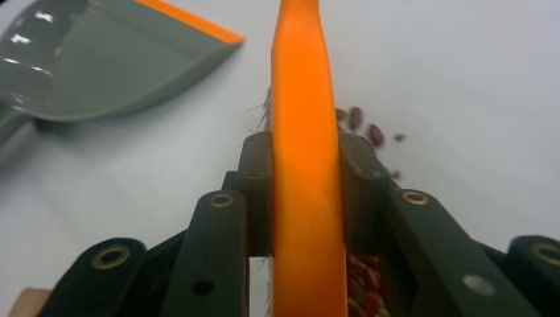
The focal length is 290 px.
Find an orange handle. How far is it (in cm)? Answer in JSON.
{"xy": [308, 262], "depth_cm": 8.0}
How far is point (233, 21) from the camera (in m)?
0.251
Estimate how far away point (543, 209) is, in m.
0.161
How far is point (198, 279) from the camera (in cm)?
5.0
